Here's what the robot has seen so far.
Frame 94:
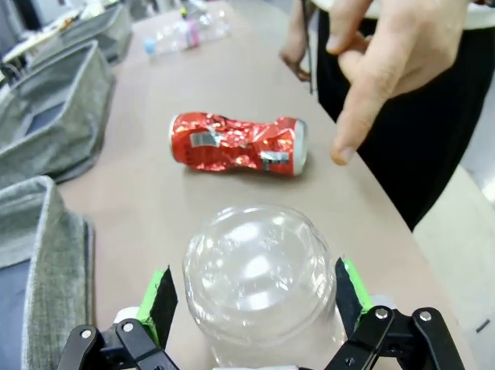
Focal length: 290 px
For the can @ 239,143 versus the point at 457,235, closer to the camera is the can @ 239,143.
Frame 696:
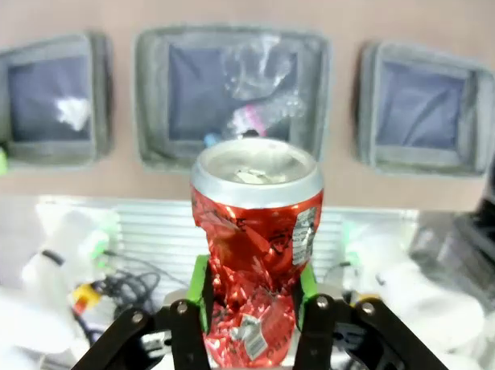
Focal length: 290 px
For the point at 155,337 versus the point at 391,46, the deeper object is the point at 391,46.
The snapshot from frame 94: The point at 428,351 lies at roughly 6.8 centimetres from the camera.
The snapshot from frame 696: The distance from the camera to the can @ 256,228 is 10.3 centimetres.
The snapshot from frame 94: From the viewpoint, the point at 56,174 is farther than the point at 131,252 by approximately 7.2 centimetres.
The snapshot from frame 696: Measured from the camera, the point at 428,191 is 56.1 centimetres away.
